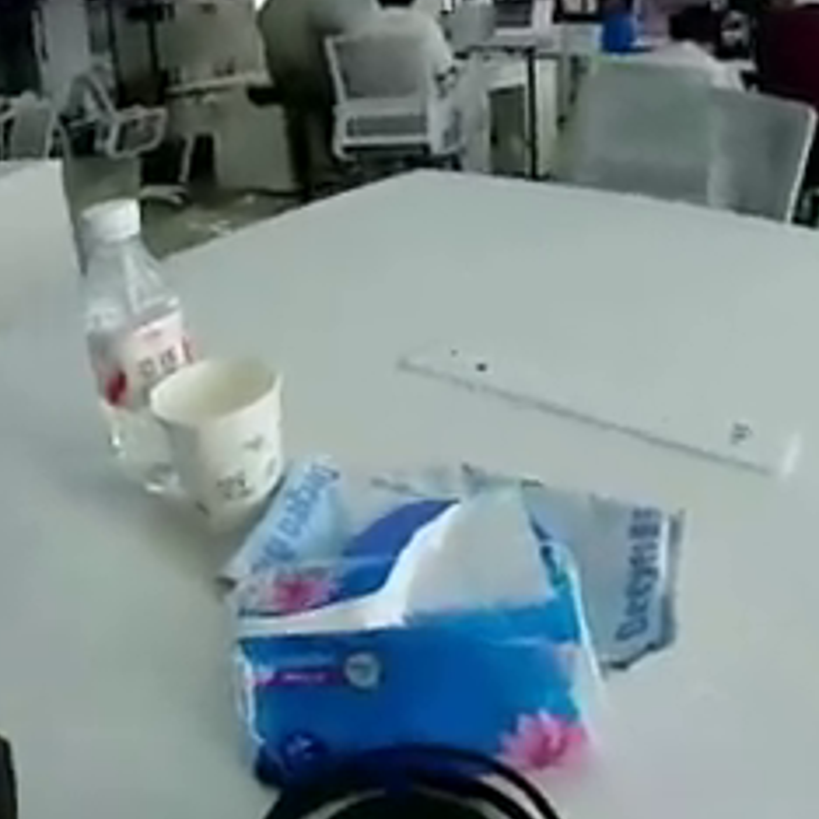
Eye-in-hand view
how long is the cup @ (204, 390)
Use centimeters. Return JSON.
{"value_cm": 9.3}
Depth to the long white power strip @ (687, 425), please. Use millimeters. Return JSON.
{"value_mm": 483}
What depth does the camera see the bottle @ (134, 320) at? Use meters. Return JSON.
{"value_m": 0.395}
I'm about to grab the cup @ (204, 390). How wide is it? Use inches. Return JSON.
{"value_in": 2.4}
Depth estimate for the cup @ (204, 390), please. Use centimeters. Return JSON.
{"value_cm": 42.1}
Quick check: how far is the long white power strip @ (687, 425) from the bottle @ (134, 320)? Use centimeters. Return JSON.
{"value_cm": 35.9}
